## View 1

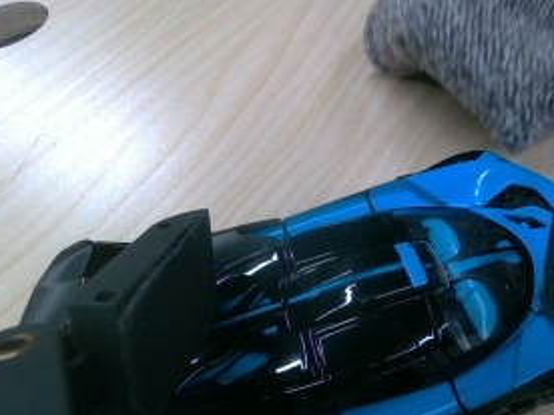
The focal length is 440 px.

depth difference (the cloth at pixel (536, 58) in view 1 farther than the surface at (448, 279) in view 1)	1.1 in
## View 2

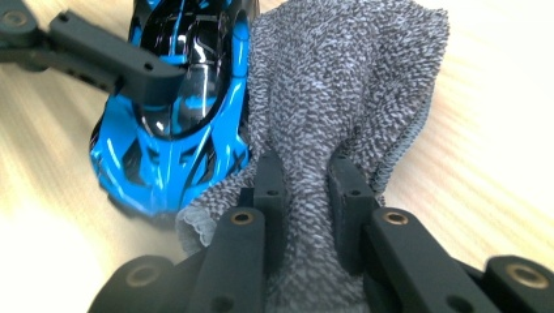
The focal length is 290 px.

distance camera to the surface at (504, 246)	4.5 in
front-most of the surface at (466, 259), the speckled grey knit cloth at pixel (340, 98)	The speckled grey knit cloth at pixel (340, 98)
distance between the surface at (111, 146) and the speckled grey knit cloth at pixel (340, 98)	3.7 in
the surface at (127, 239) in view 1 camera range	6.2 in
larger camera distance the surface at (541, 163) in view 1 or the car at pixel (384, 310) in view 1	The surface at (541, 163) in view 1
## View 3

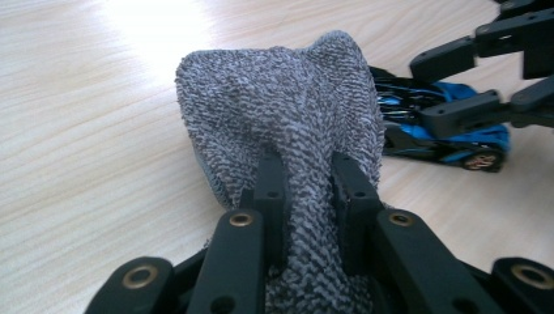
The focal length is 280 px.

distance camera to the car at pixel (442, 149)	7.4 in
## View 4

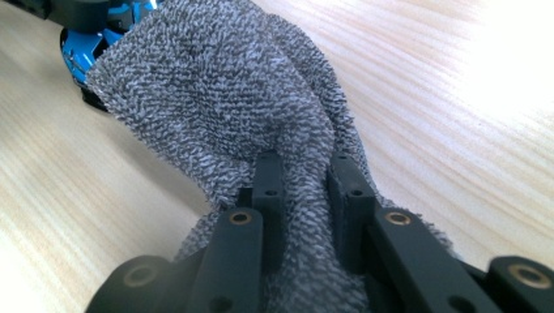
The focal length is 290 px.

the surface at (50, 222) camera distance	4.7 in
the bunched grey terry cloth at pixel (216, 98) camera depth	3.6 in
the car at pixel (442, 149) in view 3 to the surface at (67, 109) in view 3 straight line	9.7 in
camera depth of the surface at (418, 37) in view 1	5.6 in
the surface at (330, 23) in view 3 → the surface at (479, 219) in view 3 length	8.6 in
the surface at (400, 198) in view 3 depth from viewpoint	7.1 in
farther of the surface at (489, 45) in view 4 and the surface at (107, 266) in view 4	The surface at (489, 45) in view 4
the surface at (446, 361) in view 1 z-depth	3.4 in
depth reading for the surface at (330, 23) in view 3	11.2 in
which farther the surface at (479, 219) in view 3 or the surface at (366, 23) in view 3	The surface at (366, 23) in view 3
